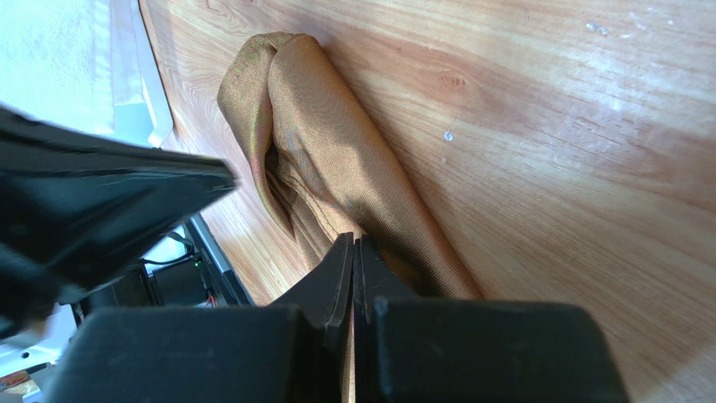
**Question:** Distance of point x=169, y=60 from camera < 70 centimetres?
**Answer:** yes

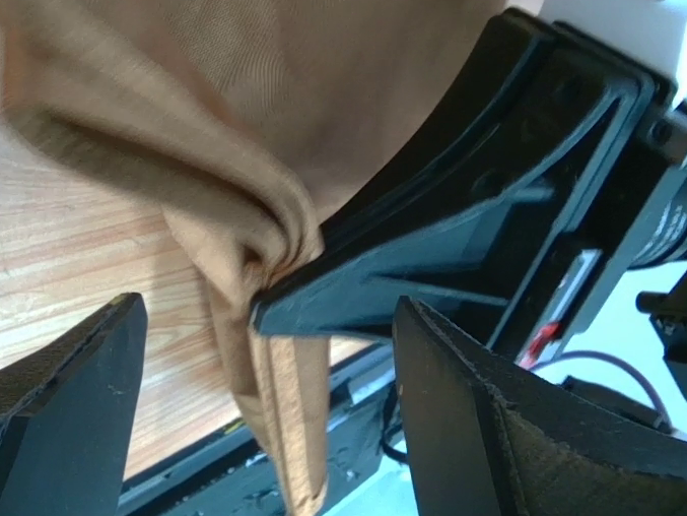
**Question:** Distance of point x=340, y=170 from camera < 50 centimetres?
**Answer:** yes

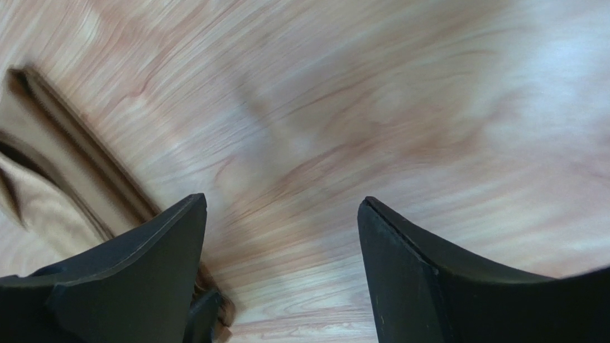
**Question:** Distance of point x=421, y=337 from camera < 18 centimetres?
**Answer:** yes

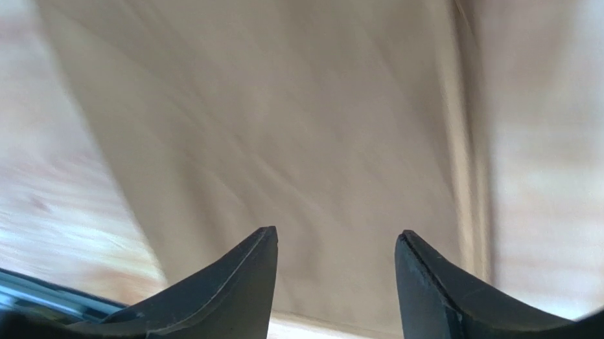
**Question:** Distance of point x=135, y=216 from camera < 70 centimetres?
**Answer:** yes

